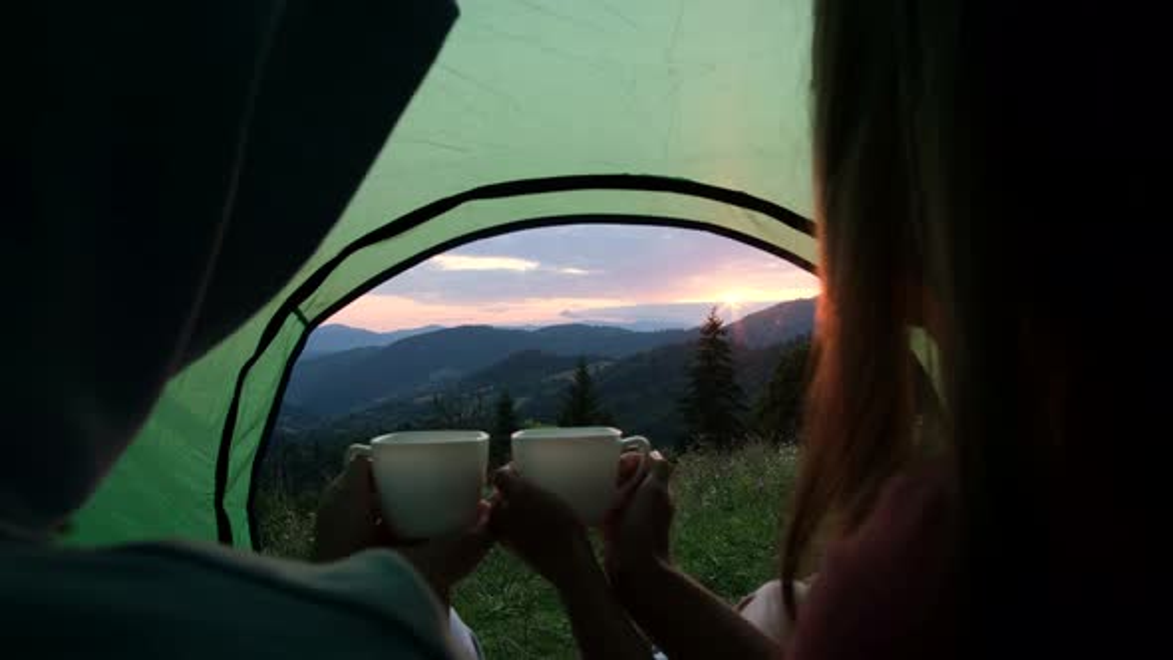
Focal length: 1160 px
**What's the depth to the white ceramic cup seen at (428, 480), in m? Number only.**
0.909

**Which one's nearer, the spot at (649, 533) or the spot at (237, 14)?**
spot at (237, 14)

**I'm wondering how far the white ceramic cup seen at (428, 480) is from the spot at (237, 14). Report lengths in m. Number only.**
0.479

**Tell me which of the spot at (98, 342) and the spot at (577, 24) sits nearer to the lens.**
spot at (98, 342)

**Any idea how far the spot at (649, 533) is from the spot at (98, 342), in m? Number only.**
0.567

